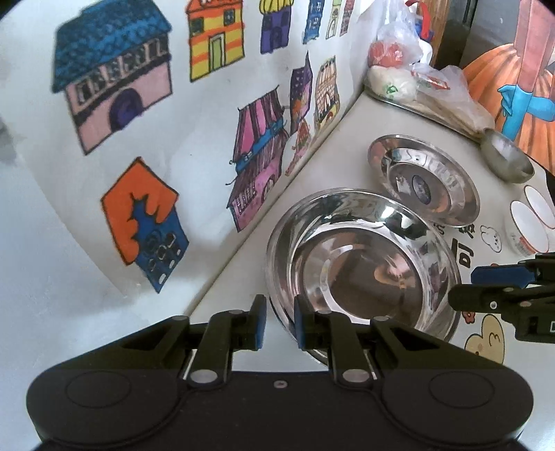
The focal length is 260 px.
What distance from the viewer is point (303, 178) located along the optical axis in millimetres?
282

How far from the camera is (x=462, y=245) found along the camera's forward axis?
0.799ft

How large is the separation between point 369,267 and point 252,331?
0.132 metres

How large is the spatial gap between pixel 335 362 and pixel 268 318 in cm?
12.8

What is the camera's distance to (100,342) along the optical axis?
106mm

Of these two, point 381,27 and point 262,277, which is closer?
point 262,277

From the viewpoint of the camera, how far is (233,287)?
7.99 inches

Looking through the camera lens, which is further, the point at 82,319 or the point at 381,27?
the point at 381,27

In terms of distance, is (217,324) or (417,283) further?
(417,283)

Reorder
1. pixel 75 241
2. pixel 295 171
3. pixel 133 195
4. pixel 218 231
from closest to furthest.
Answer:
pixel 75 241 < pixel 133 195 < pixel 218 231 < pixel 295 171

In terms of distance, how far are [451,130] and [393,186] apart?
0.274m

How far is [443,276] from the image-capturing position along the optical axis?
0.184 metres

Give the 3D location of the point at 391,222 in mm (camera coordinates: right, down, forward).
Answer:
(97, -15, 211)

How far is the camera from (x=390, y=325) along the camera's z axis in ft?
0.282

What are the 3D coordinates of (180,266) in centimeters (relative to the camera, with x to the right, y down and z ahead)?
(-6.3, 1.7, 15.6)

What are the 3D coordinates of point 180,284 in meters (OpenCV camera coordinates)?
(-0.066, 0.030, 0.163)

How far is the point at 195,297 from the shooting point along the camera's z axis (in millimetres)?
190

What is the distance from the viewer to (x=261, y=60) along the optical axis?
0.126 m

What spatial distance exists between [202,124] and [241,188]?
0.239ft

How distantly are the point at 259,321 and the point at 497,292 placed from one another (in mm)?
130

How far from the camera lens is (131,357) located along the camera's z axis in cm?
6.2

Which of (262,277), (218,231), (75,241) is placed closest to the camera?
(75,241)

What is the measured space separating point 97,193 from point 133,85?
4.1 cm
